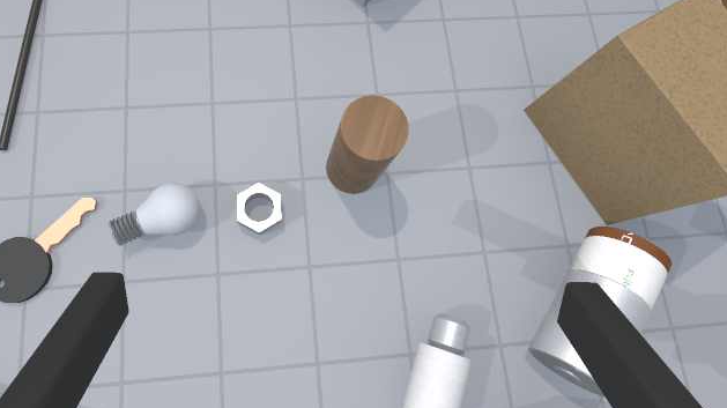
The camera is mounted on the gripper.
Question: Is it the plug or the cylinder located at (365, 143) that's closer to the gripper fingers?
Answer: Checking the plug against the cylinder located at (365, 143), the one nearer my gripper is the cylinder.

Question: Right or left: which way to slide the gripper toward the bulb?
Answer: Aligning the TCP with the bulb requires a shift to the left.

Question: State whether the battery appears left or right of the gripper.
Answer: Horizontally, the battery is offset from the gripper to the right.

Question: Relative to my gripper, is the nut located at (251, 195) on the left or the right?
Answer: To line up with the nut located at (251, 195), the gripper must shift left.

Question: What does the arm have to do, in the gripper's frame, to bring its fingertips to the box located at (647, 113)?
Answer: Getting the fingertips onto the box located at (647, 113) requires moving 11.7 cm right, 1.2 cm up and 9.5 cm forward.

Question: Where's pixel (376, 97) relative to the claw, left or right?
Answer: The lateral correction needed for pixel (376, 97) is to the right.

